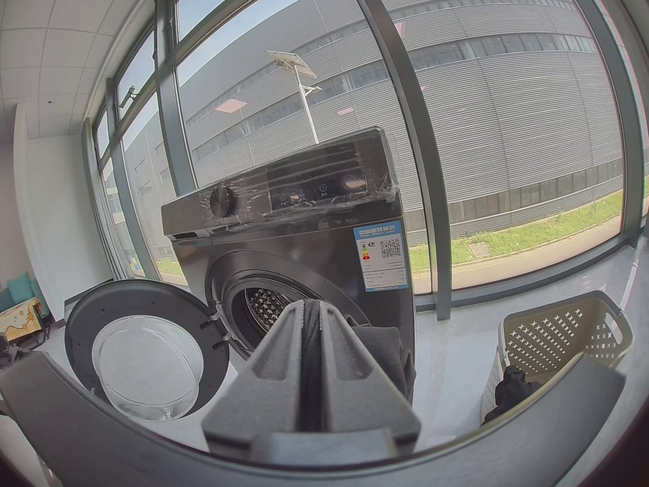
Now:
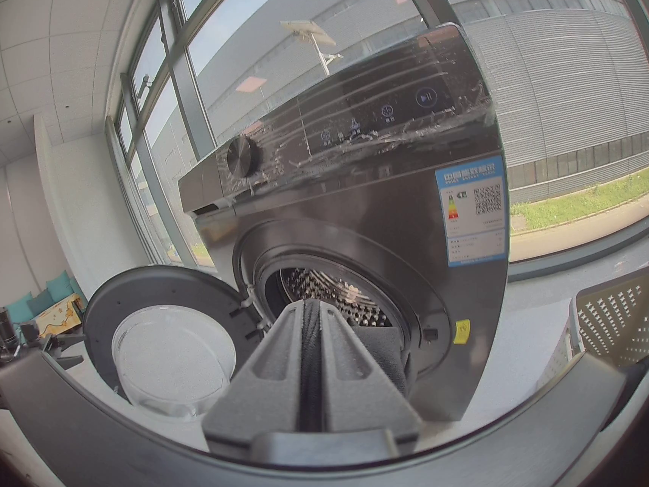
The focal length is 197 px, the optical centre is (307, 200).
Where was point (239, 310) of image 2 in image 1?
[208, 323]
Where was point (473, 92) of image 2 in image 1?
[380, 180]
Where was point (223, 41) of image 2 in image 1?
[210, 66]
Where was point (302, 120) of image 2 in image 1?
[268, 184]
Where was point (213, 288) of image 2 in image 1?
[187, 302]
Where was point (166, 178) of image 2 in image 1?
[135, 187]
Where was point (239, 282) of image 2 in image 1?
[209, 299]
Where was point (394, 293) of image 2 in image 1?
hidden
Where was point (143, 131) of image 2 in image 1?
[120, 139]
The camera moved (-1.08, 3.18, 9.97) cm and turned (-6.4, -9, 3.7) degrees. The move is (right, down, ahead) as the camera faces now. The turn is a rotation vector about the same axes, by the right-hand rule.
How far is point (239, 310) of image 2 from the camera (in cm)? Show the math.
In image 1: (208, 323)
Lens distortion: too large to triangulate
Depth by eye ~ 40.8 cm
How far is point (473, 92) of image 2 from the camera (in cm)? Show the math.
In image 1: (380, 180)
Lens distortion: too large to triangulate
Depth by eye ~ 11.8 cm
